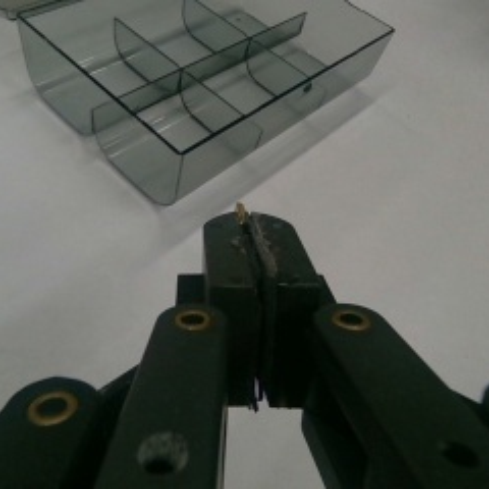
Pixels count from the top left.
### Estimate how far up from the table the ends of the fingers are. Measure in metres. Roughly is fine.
roughly 0.08 m

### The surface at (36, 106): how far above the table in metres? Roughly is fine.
roughly 0.00 m

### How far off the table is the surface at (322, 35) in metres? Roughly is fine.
roughly 0.02 m

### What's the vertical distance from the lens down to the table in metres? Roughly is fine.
roughly 0.18 m

